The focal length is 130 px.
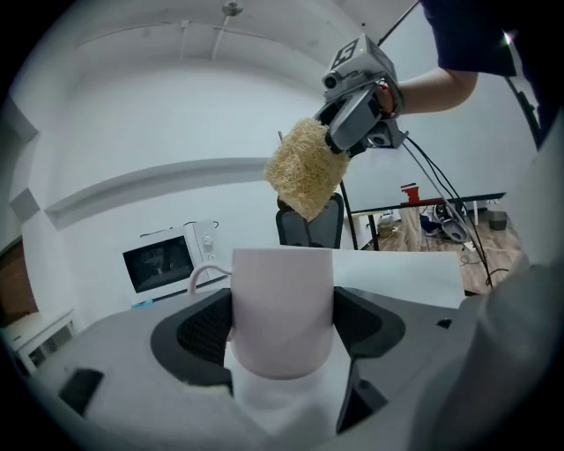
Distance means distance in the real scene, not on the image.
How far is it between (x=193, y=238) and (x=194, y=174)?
0.686 m

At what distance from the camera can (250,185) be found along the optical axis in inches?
43.15

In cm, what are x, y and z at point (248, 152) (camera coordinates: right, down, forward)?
(-26.1, -57.2, 96.5)

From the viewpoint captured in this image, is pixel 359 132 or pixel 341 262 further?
pixel 341 262

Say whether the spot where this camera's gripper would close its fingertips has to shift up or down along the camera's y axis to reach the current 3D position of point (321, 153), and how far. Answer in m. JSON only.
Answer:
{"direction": "up", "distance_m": 0.115}

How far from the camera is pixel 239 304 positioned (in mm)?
91

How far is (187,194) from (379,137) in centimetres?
107.9

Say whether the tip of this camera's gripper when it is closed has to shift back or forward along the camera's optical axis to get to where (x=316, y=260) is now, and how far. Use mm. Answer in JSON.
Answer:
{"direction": "back", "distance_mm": 21}

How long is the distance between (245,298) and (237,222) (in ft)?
3.197

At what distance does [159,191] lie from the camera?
731 mm

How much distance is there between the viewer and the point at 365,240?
2114 mm

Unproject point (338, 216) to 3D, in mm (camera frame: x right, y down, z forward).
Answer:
(288, -43, 641)

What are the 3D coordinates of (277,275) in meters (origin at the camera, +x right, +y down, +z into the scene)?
(-0.003, 0.033, 0.084)

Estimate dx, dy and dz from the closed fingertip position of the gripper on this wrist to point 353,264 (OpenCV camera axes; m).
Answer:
(0.201, 0.063, 0.240)

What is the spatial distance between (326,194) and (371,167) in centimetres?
86.3

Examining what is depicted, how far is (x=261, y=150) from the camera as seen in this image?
1.023 meters

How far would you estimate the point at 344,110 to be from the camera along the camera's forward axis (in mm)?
98

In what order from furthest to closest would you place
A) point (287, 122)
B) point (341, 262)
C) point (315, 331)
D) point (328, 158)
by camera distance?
point (287, 122) → point (341, 262) → point (328, 158) → point (315, 331)

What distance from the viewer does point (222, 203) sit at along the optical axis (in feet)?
3.159

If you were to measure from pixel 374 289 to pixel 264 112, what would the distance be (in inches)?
61.65

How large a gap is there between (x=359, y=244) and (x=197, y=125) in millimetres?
2532

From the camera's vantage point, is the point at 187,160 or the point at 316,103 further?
the point at 316,103

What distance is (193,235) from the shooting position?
448mm

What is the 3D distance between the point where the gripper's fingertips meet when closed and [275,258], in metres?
0.042

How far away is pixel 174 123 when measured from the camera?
0.670 meters

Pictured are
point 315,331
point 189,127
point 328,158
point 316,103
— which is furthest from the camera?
point 316,103

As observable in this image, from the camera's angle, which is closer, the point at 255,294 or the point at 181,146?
the point at 255,294
